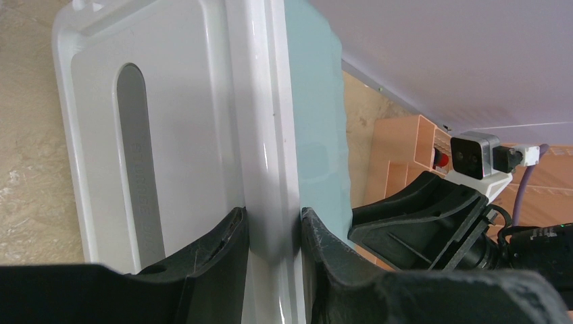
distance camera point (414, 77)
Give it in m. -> 0.528
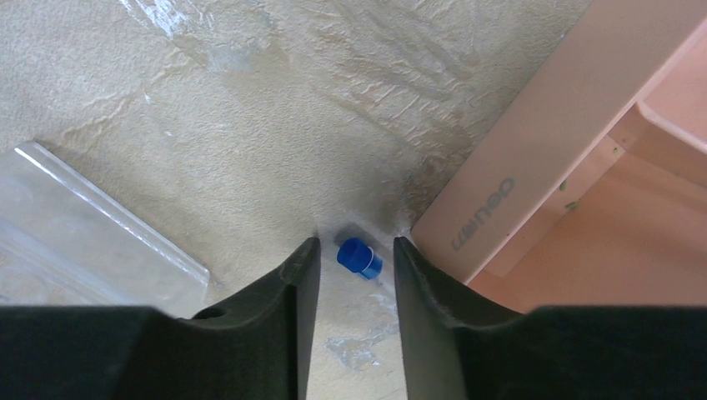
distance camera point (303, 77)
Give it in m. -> 0.118
